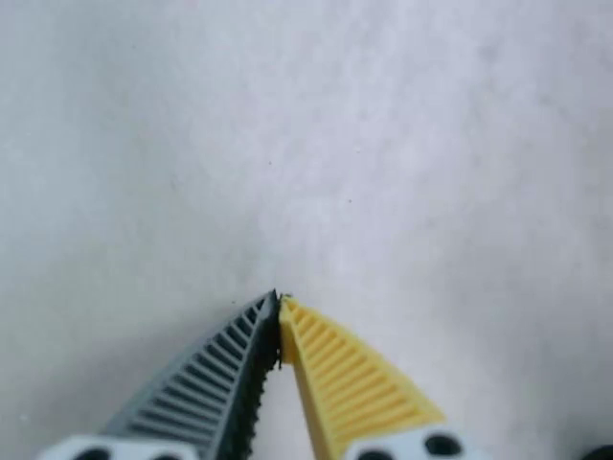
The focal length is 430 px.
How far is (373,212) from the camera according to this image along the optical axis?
5.88 inches

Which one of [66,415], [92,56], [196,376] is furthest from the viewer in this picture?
[92,56]

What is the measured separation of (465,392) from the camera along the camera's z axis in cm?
13.7

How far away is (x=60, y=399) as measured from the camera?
0.141m

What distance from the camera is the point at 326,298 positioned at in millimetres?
144

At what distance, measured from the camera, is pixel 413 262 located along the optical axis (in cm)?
14.6

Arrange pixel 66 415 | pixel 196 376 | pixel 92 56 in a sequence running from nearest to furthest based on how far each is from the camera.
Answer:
pixel 196 376 → pixel 66 415 → pixel 92 56

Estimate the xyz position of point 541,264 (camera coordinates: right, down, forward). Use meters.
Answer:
(0.078, 0.011, 0.144)

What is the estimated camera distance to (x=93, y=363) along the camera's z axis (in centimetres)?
14.2

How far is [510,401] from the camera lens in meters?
0.136

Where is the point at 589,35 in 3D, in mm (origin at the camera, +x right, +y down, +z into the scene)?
(106, -73, 161)

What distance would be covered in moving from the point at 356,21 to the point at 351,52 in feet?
0.043

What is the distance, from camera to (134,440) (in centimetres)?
7.5

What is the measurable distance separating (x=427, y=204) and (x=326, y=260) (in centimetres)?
4.0

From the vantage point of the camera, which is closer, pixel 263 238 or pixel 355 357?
pixel 355 357

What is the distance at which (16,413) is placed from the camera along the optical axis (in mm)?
140

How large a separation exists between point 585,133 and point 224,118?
12.9 centimetres

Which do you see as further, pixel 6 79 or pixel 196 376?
pixel 6 79

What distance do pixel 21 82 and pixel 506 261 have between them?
187 mm

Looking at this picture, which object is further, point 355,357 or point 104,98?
point 104,98

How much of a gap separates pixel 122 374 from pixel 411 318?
0.096m

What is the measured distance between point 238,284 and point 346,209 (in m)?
0.045

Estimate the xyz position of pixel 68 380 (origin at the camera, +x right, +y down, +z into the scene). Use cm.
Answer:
(-7.8, 4.9, 14.1)
